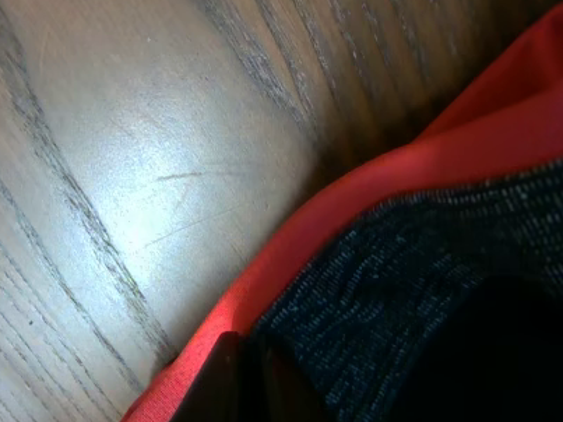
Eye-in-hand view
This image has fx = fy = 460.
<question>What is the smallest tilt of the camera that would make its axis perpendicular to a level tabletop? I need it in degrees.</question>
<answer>20 degrees.</answer>
